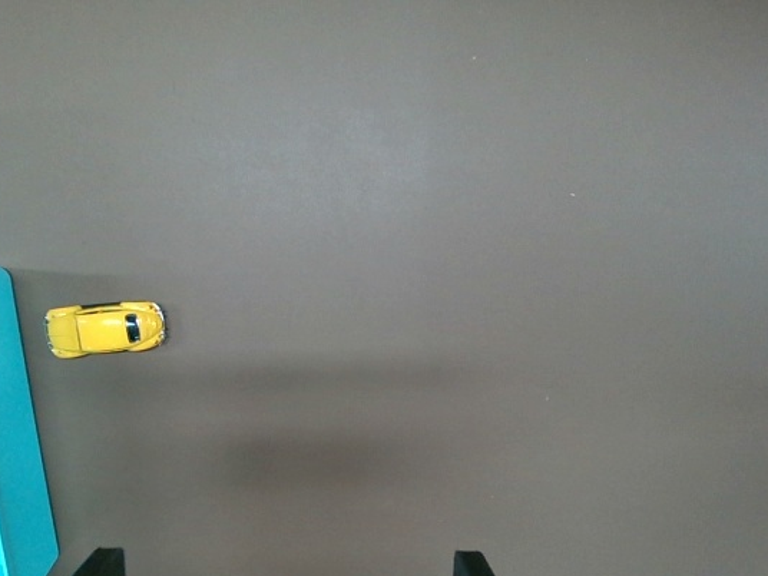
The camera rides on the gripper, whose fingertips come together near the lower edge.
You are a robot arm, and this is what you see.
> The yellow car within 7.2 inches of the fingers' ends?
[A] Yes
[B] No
[B] No
